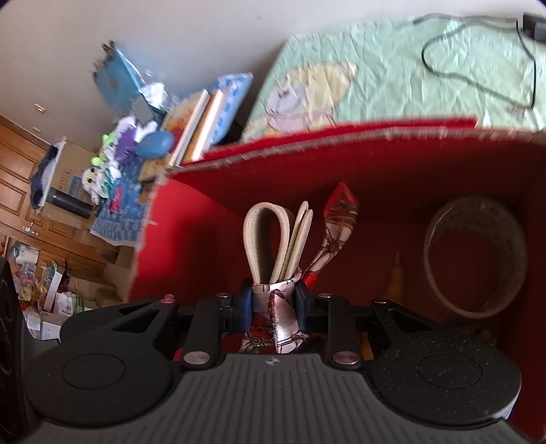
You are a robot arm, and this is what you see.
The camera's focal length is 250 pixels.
Need depth of the surface at column 449, row 49 from the camera. Answer in cm. Leave out the unit.
Answer: 23.2
Need depth of the surface at column 294, row 271 from the camera. Answer in cm. Leave out the unit.
Answer: 12.4
Need depth of the surface at column 369, row 264 from the camera. Answer in cm. Leave out the unit.
Answer: 20.9
Need depth of the surface at column 230, row 232 from the camera. Answer in cm. Leave out the unit.
Answer: 27.6
Need depth of the surface at column 114, row 332 from the camera. Answer in cm. Leave out the unit.
Answer: 5.7
Need depth of the surface at column 151, row 213 from the camera. Answer in cm. Leave out the unit.
Answer: 19.5
